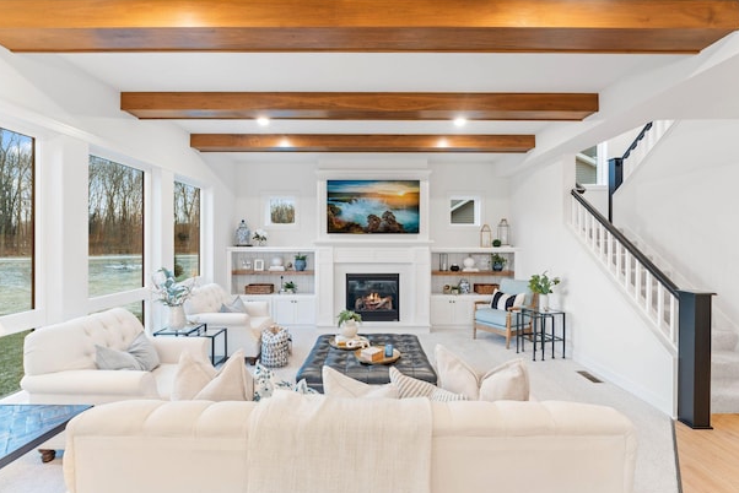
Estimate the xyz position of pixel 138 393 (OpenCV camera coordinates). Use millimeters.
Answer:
(-1543, 978, 2753)

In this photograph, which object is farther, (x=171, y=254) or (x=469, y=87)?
(x=171, y=254)

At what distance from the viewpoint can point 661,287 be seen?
12.4 ft

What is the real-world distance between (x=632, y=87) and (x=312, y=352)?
3787 mm

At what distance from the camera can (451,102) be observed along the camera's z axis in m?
4.06

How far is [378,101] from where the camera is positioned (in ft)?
13.2

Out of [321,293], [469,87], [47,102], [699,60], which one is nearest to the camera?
[699,60]

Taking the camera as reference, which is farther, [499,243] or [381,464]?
[499,243]

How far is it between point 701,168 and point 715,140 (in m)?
0.32

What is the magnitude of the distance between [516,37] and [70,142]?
11.9 feet

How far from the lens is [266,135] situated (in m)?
5.69

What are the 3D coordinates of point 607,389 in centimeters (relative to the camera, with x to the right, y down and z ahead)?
(247, 148, 418)

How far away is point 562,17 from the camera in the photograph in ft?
7.72

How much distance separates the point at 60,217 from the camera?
340 centimetres

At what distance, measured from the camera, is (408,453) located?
5.05ft

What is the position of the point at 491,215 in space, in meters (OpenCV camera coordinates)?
(2.28, -0.59, 7.50)

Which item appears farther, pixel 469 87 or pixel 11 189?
pixel 469 87

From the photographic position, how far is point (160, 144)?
495 centimetres

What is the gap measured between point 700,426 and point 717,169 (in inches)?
108

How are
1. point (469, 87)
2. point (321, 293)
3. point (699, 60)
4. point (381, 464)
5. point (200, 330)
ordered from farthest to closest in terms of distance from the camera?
point (321, 293)
point (200, 330)
point (469, 87)
point (699, 60)
point (381, 464)

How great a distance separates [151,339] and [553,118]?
14.7ft

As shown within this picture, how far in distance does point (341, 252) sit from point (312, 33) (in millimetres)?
4673

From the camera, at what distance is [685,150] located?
15.4ft
